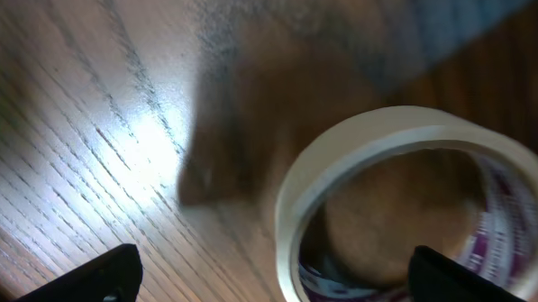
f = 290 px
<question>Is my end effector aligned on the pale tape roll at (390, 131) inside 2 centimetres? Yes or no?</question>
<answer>No.</answer>
